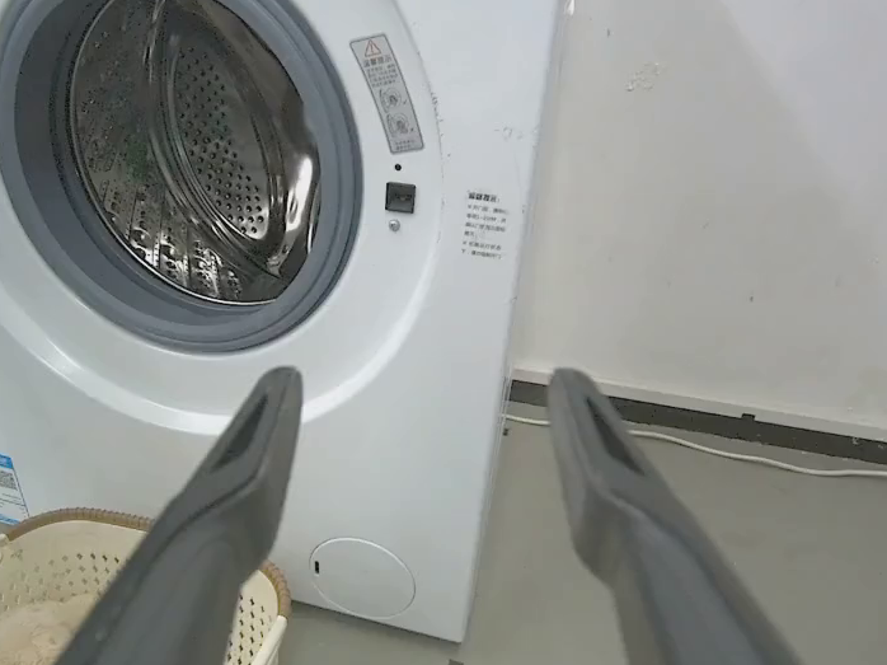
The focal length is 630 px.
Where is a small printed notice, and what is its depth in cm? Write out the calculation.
Location: (487, 214)
Edge pixels: (482, 257), (488, 193)
Size in pixels = √((488 - 482)² + (257 - 193)²) = 64 px
Physical size ≈ 4.4 cm
Depth = focal length · physical size / size in pixels = 630 · 4.4 / 64 = 43.3 cm
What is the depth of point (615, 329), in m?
1.015
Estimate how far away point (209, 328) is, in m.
0.570
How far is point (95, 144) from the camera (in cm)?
63.0
